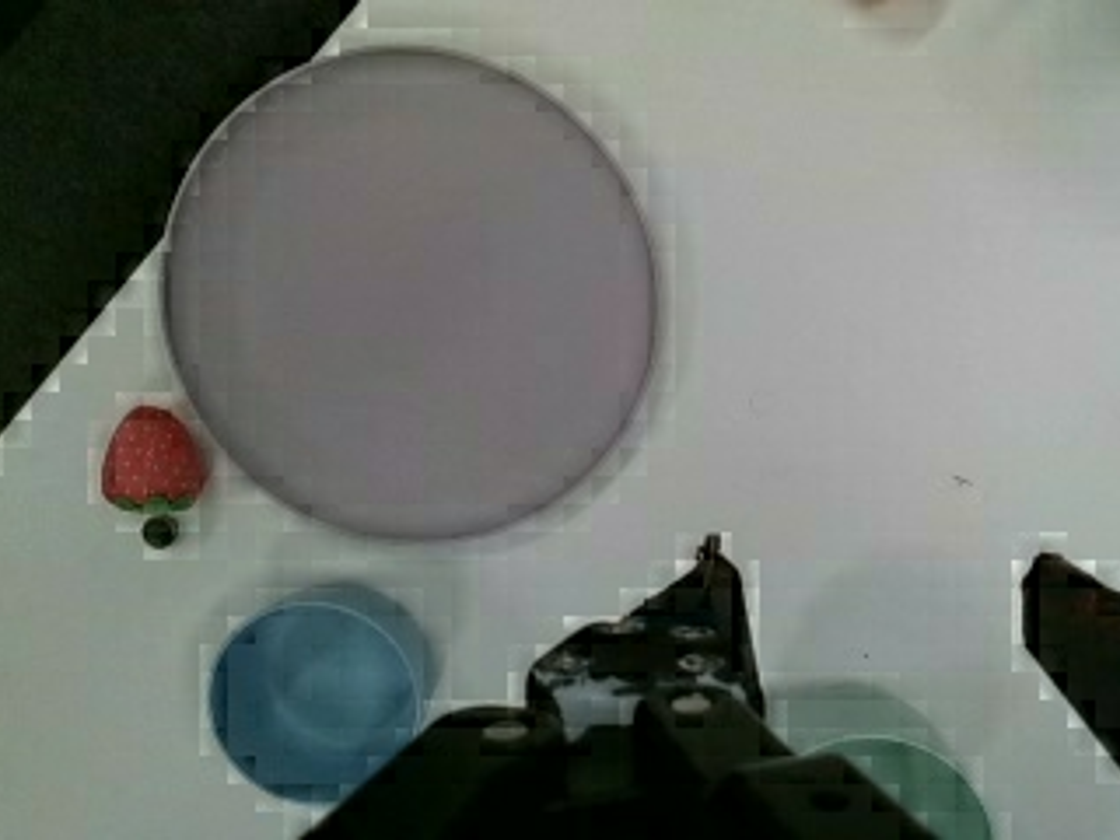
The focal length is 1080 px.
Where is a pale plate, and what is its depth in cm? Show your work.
Pixel: (411, 288)
Edge pixels: (162, 292), (656, 292)
Span in the image = 656 - 162 = 494 px
Physical span ≈ 22.2 cm
Distance from the camera = focal length · physical span / span in the image = 1080 · 22.2 / 494 = 48.5 cm
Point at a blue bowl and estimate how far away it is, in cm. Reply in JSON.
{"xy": [309, 691], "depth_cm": 49.7}
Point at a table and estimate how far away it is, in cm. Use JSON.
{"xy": [901, 281], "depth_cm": 51.0}
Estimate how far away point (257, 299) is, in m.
0.489
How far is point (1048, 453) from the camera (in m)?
0.506
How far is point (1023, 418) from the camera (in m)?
0.507
